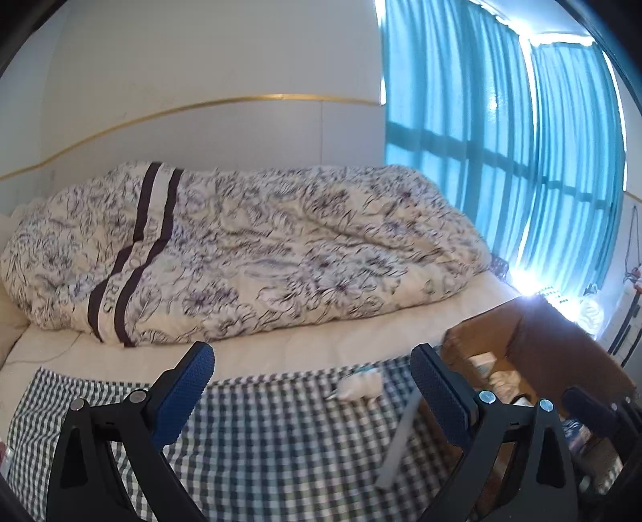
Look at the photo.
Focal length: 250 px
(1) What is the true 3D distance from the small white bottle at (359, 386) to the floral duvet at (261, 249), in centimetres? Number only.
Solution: 41.3
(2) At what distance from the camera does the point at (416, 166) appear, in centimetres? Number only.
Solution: 125.1
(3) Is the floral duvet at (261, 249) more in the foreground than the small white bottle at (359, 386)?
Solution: No.
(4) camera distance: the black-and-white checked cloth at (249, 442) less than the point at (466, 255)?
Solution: Yes.
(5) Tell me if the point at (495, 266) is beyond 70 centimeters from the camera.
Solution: Yes.
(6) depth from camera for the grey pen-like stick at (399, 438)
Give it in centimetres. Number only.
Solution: 25.7
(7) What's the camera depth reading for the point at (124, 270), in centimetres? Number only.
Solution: 50.4
